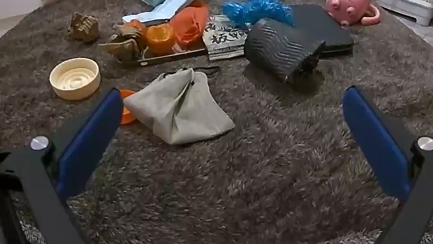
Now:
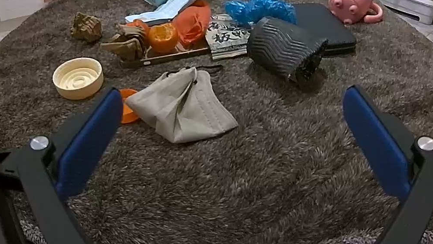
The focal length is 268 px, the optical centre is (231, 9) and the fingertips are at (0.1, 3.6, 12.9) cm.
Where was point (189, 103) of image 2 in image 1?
[187, 105]
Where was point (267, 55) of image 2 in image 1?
[265, 56]
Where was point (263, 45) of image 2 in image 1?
[260, 47]
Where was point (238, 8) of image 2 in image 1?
[236, 9]
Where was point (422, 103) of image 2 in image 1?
[419, 106]
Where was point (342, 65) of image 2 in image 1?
[339, 67]
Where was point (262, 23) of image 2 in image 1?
[260, 24]
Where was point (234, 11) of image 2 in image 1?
[232, 12]
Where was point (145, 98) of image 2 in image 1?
[142, 99]
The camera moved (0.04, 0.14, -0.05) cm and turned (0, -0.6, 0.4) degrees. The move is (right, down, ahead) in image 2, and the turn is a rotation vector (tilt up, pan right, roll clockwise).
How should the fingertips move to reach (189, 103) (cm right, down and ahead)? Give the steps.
Match in image 1: (187, 105)
Lens distortion: small
Without the rotation = (187, 105) rotated by (0, 0.6, -0.4) degrees = (191, 105)
Parallax in x = 191 − 189 = 2 px, too small to triangulate
Depth by eye ≈ 22.3 cm
Right of the camera ≈ -3.6 cm
Down from the camera ≈ 8.3 cm
From the fingertips = (right, down, depth) − fingertips = (-3.6, 8.3, 22.3) − (0.1, 3.6, 12.9) = (-3.7, 4.7, 9.4) cm
Is that point where the fingertips would close? no
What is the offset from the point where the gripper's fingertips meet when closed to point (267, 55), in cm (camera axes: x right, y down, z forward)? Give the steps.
Match in image 1: (265, 56)
Lens distortion: small
Without the rotation = (265, 56) rotated by (0, 0.6, -0.4) degrees = (268, 56)
Parallax in x = 268 − 267 = 1 px, too small to triangulate
Depth by eye ≈ 27.8 cm
Right of the camera ≈ 3.9 cm
Down from the camera ≈ 4.8 cm
From the fingertips = (right, down, depth) − fingertips = (3.9, 4.8, 27.8) − (0.1, 3.6, 12.9) = (3.8, 1.2, 14.9) cm
Is that point where the fingertips would close? no
